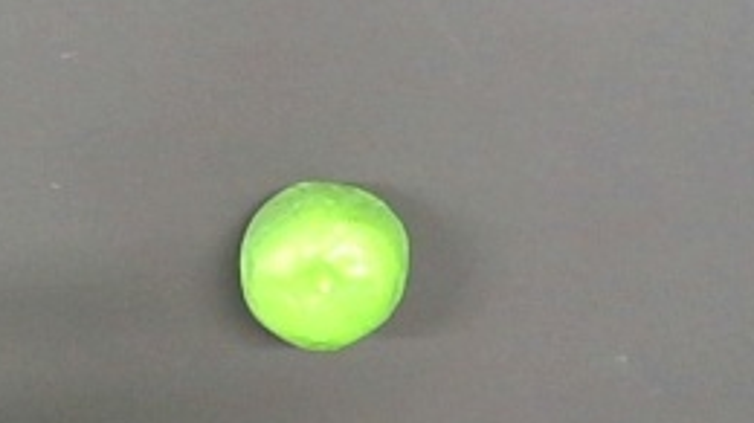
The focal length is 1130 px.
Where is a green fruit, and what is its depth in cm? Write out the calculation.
Pixel: (320, 250)
Opposite edges: (324, 183), (324, 349)
Apparent size = 349 − 183 = 166 px
Actual size ≈ 7.3 cm
Distance = focal length × actual size / apparent size = 1130 × 7.3 / 166 = 49.7 cm
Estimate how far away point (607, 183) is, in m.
0.552
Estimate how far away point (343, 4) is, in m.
0.534
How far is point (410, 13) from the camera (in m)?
0.536
